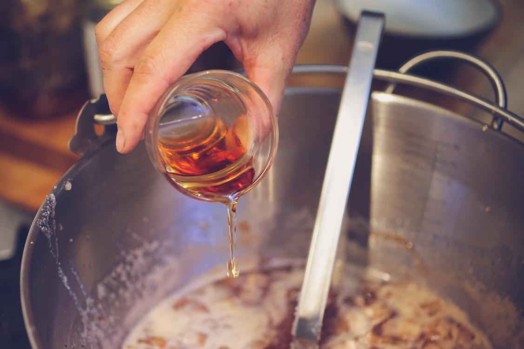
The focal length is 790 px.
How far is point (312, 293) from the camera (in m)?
0.42
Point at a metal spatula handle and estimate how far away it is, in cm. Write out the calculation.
Pixel: (337, 182)
Edges: (302, 345), (374, 15)
Size in pixels = sqrt((374 - 302)^2 + (345 - 15)^2) = 338 px
True size: about 18.6 cm
Depth = focal length * true size / size in pixels = 790 * 18.6 / 338 = 43.5 cm
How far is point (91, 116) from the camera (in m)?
0.42
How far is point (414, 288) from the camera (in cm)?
52.0
